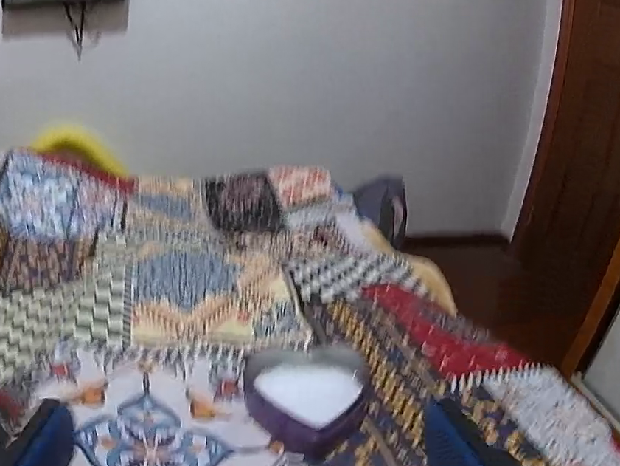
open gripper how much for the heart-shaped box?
9.2 centimetres
